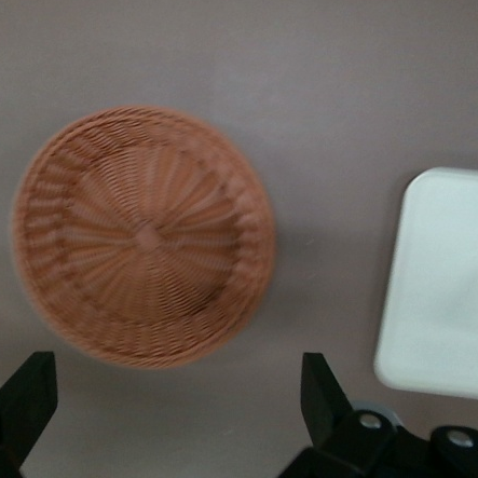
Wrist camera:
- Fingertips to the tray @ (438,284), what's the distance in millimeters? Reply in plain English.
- About 431 millimeters from the tray @ (438,284).
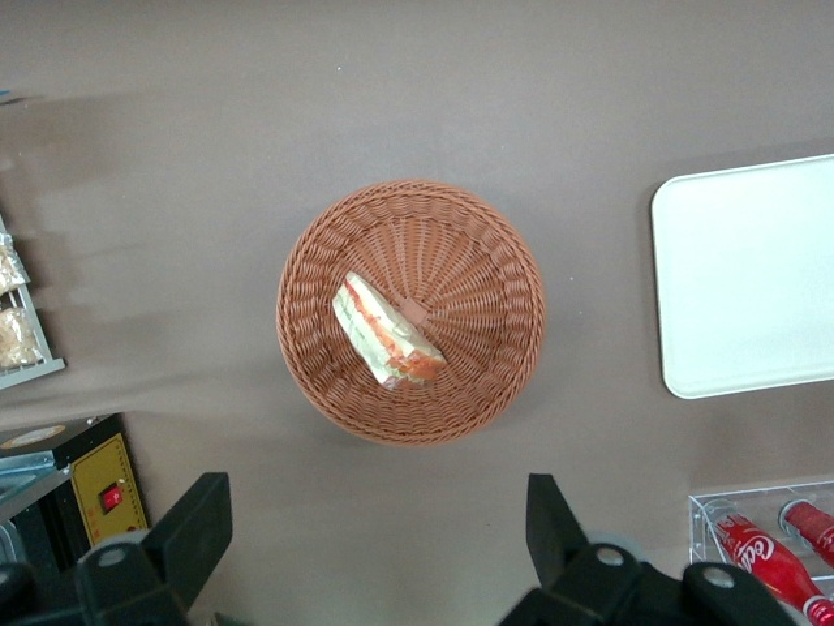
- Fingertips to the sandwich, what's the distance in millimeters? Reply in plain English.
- About 342 millimeters from the sandwich.
